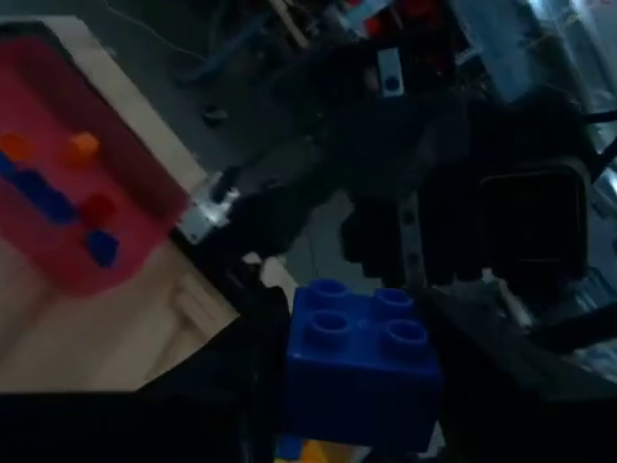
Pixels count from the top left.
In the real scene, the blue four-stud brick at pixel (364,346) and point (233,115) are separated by 301 centimetres, point to point.
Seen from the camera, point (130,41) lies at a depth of 233 centimetres.
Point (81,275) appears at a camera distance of 41 centimetres.
